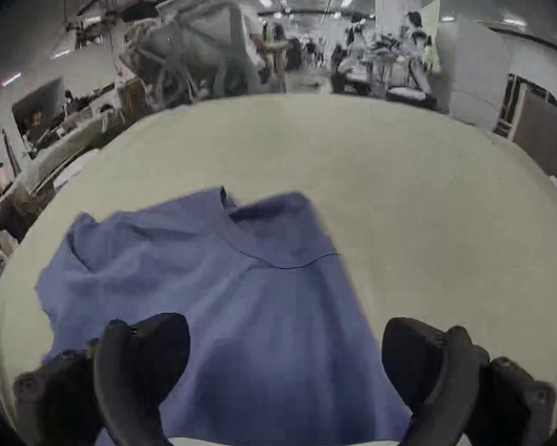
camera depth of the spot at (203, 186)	25 centimeters
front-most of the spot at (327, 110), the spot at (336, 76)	the spot at (327, 110)
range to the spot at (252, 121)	43 centimeters
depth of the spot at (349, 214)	20 centimeters
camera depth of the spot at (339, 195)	22 centimeters
